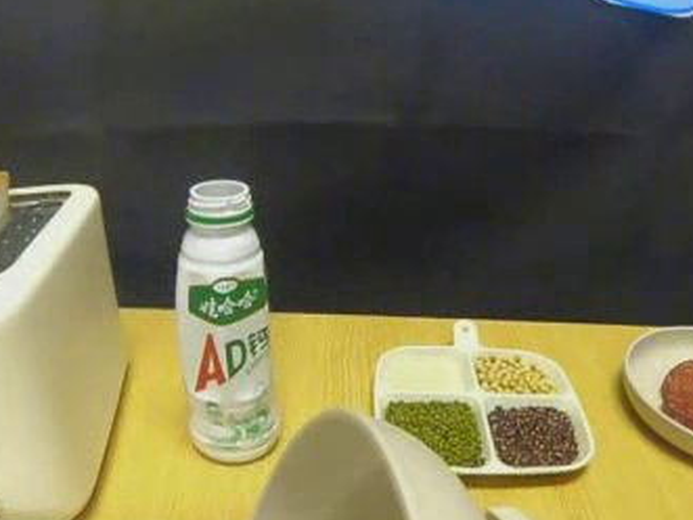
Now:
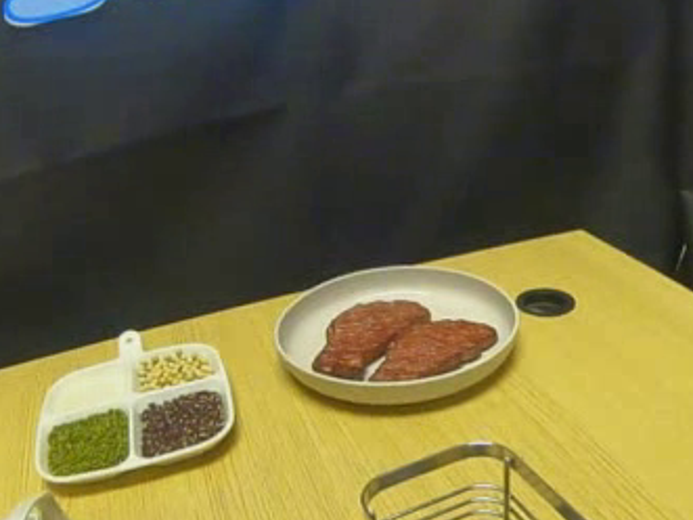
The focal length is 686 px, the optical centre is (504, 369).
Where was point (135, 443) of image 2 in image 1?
[490, 446]
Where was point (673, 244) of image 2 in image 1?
out of view
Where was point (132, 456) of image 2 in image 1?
[492, 459]
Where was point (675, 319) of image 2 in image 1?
out of view
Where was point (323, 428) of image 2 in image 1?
[667, 477]
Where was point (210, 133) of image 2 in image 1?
[561, 143]
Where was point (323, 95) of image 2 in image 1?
[671, 139]
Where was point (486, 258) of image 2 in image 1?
out of view
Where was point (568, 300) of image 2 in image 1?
out of view
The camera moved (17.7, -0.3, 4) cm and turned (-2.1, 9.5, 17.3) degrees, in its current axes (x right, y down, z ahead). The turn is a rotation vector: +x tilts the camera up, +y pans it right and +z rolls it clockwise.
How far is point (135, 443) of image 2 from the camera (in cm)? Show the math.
In image 1: (490, 446)
Lens distortion: too large to triangulate
Depth ≈ 40.6 cm
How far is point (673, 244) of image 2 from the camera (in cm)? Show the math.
In image 1: out of view, so can't triangulate
Depth ≈ 103.3 cm
